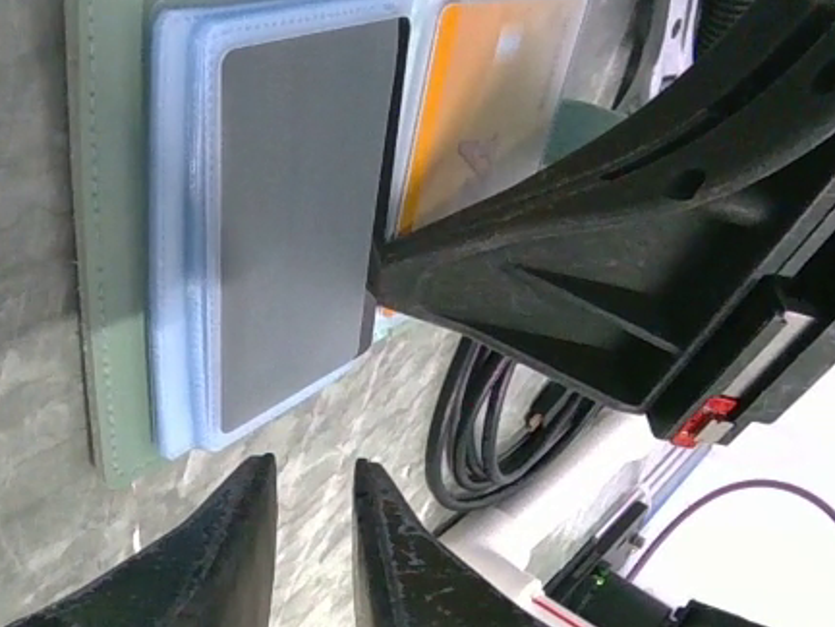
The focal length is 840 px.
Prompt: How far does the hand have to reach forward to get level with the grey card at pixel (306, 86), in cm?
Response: approx. 6.5 centimetres

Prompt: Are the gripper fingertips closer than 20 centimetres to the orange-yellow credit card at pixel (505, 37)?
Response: yes

